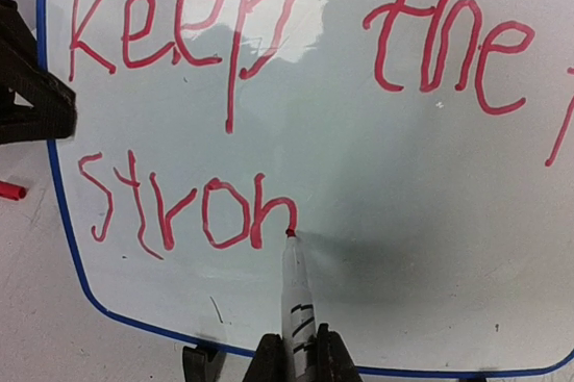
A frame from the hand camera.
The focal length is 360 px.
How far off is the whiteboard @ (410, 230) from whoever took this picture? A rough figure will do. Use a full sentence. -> The camera depth at the whiteboard @ (410, 230) is 133 mm.
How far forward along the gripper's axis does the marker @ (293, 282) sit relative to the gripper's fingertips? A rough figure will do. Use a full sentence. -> Measured along the approach axis, the fingertips are short of the marker @ (293, 282) by 25 mm.
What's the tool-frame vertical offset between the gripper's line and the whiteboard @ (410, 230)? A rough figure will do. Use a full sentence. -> The TCP, moving up or down in the tool frame to center on the whiteboard @ (410, 230), needs to go 8 mm up.
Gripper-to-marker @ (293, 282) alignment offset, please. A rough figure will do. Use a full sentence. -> Centering the claw on the marker @ (293, 282) means moving it 4 mm left and 3 mm up.
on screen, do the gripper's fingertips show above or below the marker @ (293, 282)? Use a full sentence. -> The gripper's fingertips appear below the marker @ (293, 282) in the image.
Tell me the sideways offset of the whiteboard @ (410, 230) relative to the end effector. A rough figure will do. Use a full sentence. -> Centering the tool tip on the whiteboard @ (410, 230) calls for a sideways translation of 42 mm right.
